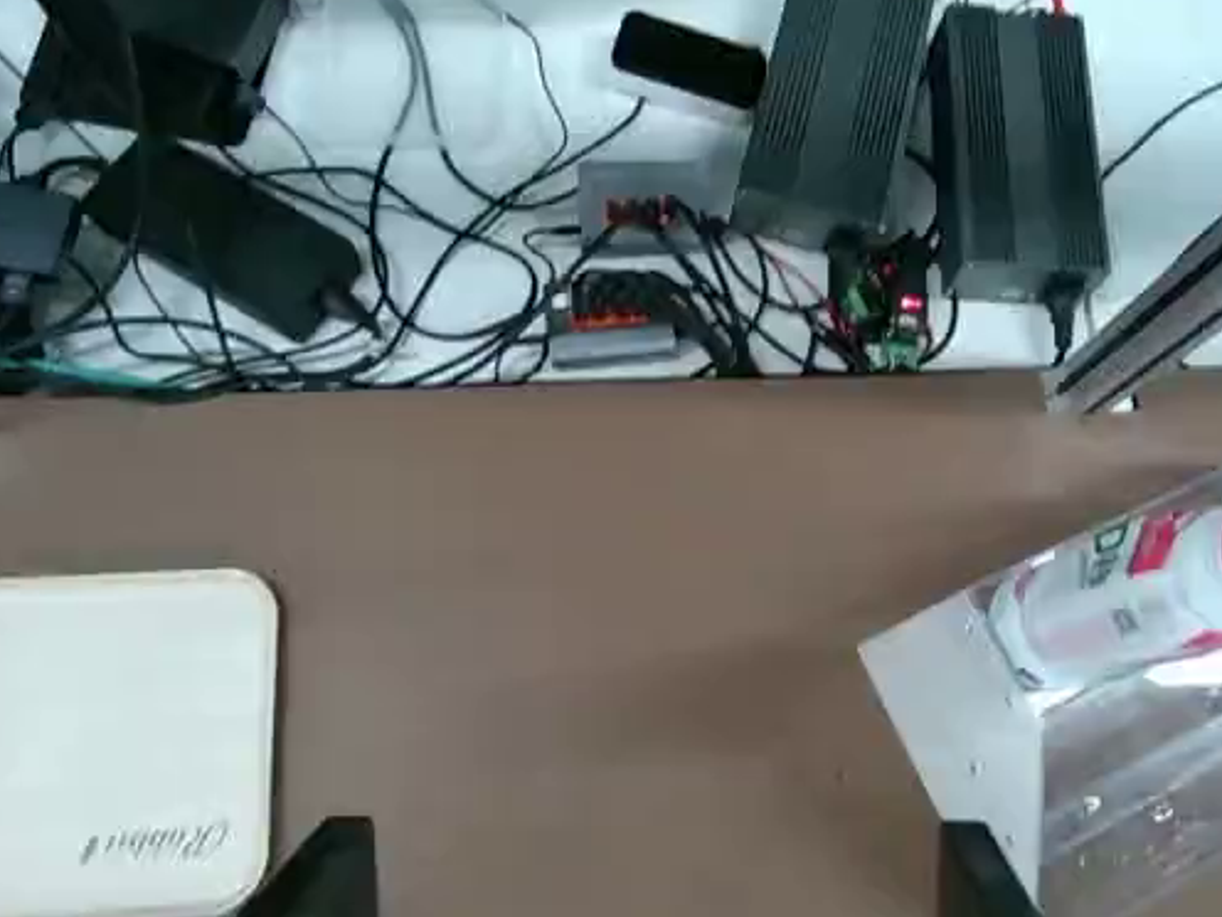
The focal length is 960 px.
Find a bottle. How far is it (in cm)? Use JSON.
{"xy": [1134, 595], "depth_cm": 37.8}
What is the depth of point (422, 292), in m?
0.732
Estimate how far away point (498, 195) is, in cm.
76.4
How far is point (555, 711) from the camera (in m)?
0.659
